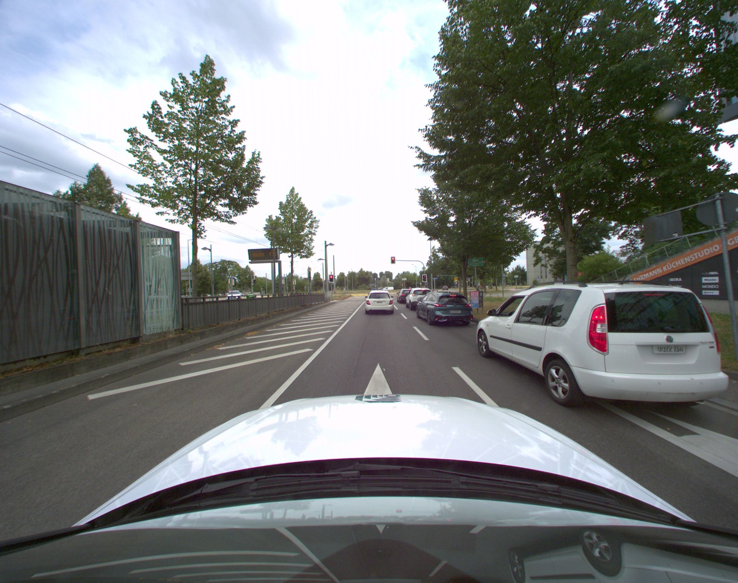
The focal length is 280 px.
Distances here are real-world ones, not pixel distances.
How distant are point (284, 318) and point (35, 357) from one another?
29.9ft

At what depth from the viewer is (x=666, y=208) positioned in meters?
6.74

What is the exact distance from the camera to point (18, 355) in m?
4.11

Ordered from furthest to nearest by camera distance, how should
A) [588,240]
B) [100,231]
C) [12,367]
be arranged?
1. [588,240]
2. [100,231]
3. [12,367]

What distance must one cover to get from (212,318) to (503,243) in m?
15.7

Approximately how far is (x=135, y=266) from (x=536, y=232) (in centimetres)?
1895

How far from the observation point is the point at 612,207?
354 inches

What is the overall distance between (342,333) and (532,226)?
51.5 feet

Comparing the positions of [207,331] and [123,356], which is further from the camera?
[207,331]

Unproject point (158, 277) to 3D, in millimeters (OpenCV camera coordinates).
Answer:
(-5243, -299, 6702)

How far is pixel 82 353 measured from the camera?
4904 mm

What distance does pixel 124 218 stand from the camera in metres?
5.85

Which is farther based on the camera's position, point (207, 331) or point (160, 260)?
point (207, 331)

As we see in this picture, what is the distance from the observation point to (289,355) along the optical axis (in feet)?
21.3

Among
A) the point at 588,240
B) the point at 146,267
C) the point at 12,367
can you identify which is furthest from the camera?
the point at 588,240

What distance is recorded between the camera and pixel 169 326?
6.88 m

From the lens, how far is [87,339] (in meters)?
4.99

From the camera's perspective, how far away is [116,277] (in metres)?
5.68

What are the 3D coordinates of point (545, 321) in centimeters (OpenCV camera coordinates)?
(246, 45, 397)

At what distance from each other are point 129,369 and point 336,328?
6.59m

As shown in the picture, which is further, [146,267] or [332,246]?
[332,246]

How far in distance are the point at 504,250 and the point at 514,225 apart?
5.40 feet

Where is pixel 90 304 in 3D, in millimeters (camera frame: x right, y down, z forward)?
(-5275, 273, 5127)
